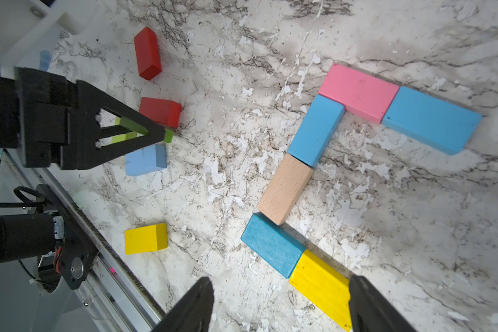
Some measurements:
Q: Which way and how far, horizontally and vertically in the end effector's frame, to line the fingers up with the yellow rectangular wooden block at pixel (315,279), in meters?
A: 0.03 meters to the right, 0.06 meters down
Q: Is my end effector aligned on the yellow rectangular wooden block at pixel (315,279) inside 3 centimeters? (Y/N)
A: N
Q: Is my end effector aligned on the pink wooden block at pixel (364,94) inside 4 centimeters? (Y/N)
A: N
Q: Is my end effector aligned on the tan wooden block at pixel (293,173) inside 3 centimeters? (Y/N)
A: Y
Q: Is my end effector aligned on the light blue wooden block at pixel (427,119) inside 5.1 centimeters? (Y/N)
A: N
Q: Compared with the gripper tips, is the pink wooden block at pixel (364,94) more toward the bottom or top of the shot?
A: Top
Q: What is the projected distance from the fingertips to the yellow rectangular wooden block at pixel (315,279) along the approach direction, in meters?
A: About 0.06 meters
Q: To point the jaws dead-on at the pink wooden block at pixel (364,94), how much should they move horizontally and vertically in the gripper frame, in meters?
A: 0.07 meters to the right, 0.07 meters up
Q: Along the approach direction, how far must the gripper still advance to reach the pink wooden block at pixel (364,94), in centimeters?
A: About 12 centimeters
